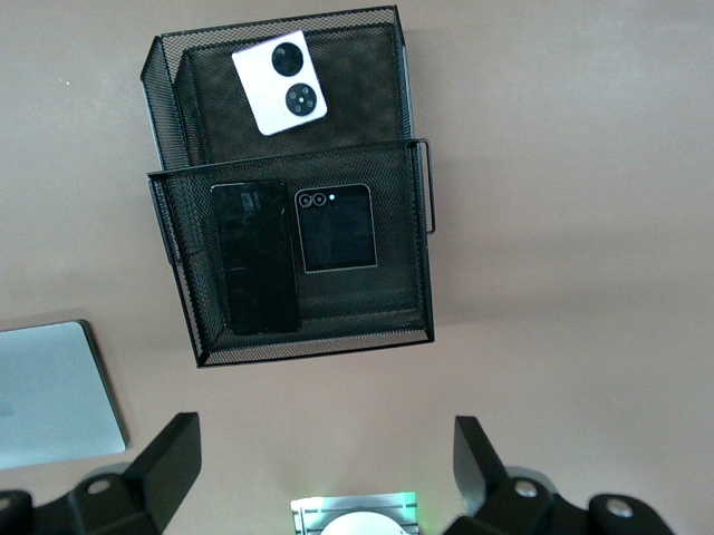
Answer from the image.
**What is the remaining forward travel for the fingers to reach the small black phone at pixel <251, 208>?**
26.3 cm

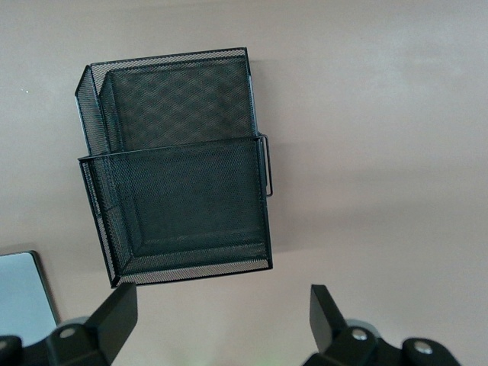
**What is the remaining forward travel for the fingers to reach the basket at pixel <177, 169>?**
38.9 cm

